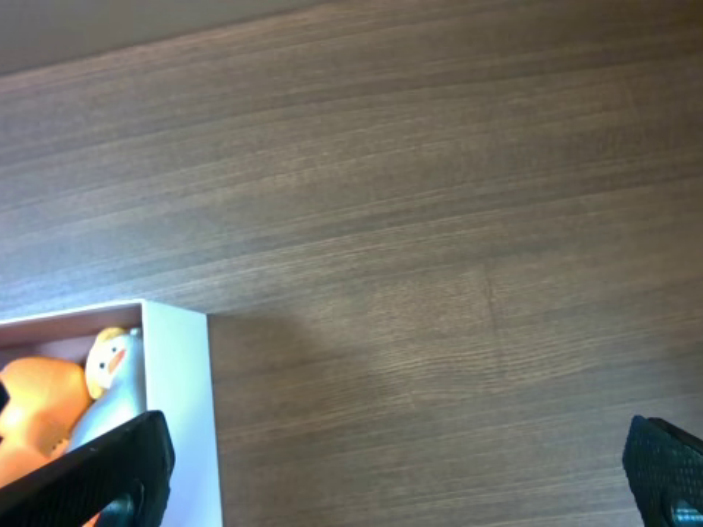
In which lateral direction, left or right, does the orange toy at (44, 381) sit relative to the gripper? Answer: Left, I think.
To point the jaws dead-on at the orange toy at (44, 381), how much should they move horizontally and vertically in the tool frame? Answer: It's 0.264 metres to the left and 0.147 metres down in the gripper's frame.
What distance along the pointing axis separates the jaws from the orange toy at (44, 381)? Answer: Close to 0.198 metres.
